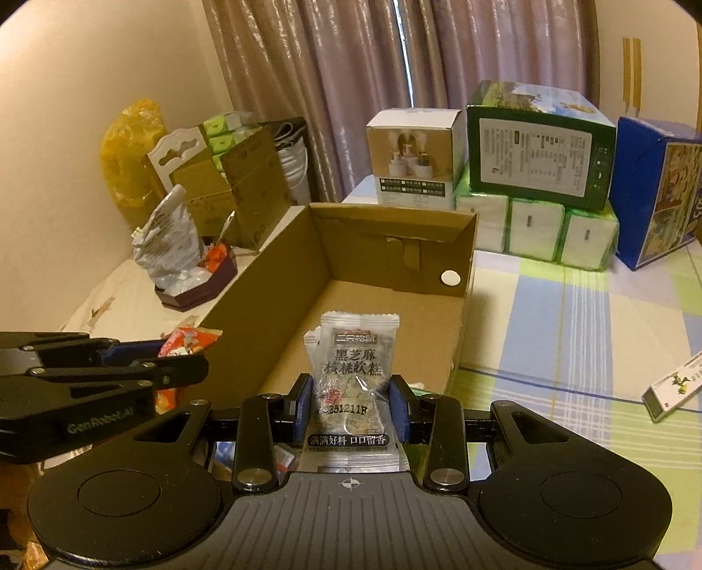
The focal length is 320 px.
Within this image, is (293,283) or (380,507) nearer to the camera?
(380,507)

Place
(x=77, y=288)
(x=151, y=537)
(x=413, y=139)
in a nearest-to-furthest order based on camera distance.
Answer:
1. (x=151, y=537)
2. (x=413, y=139)
3. (x=77, y=288)

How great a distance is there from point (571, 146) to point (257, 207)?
1.108 meters

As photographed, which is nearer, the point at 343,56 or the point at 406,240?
the point at 406,240

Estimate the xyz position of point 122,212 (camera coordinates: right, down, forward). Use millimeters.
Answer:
(-1105, -445, 1281)

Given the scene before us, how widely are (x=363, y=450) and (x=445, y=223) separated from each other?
288 mm

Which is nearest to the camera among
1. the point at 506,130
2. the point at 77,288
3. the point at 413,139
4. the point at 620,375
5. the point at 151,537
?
the point at 151,537

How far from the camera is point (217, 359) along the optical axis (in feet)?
0.983

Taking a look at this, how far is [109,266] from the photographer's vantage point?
1.304 metres

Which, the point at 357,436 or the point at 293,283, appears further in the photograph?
the point at 293,283

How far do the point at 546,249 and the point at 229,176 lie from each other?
3.253ft

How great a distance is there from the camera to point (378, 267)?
434 millimetres

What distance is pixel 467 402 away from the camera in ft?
1.043

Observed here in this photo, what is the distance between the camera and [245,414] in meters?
0.086

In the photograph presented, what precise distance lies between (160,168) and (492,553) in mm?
1469

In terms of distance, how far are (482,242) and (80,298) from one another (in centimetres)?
164.7

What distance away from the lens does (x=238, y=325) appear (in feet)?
1.067

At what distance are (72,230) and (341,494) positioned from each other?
1661mm

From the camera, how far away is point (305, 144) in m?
1.512

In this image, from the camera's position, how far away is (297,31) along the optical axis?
1118mm

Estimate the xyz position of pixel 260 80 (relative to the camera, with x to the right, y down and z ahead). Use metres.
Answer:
(-0.483, -1.217, 1.443)

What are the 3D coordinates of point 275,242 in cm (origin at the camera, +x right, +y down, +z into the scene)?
(-8.3, -6.9, 36.0)

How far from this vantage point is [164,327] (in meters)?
0.937
